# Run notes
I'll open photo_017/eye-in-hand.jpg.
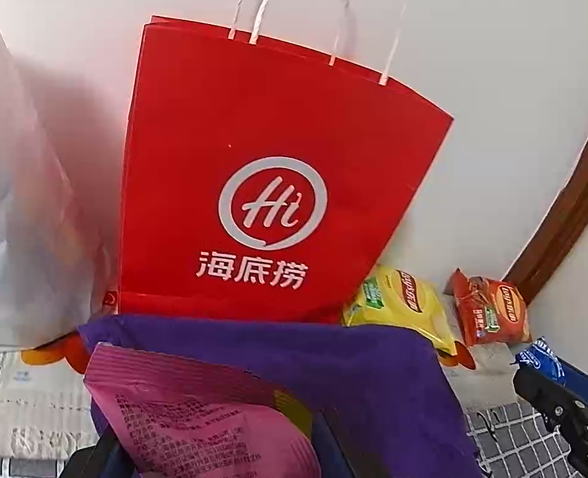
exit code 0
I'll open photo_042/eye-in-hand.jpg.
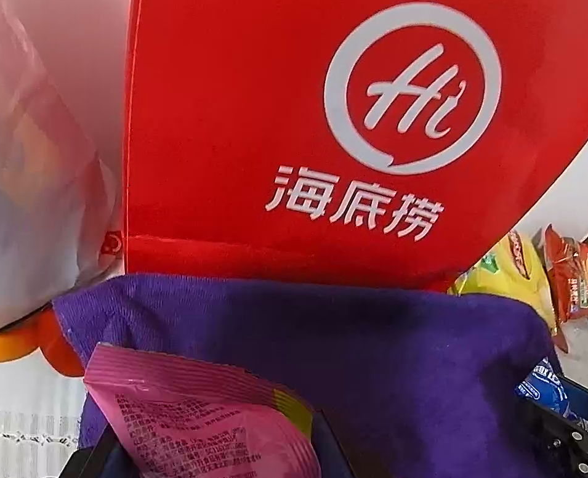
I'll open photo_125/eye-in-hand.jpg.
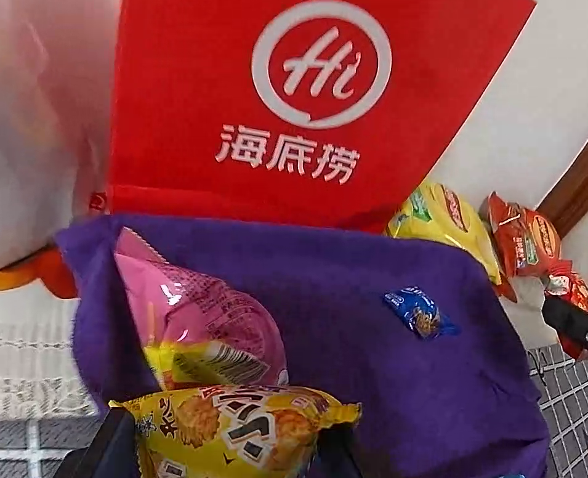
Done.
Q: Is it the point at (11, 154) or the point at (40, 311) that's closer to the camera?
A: The nearer one is the point at (11, 154).
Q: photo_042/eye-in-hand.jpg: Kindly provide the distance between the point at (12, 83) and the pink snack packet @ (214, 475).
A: That's roughly 15.8 centimeters.
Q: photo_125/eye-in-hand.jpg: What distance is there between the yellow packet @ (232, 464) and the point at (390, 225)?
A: ~29.3 centimeters
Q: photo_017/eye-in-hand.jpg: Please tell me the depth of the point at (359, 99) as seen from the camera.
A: It's roughly 24.9 centimeters from the lens.
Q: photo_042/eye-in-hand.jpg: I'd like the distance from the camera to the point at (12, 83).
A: Approximately 11.1 centimeters.
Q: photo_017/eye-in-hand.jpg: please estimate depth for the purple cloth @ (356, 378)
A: Looks like 37.2 centimeters.
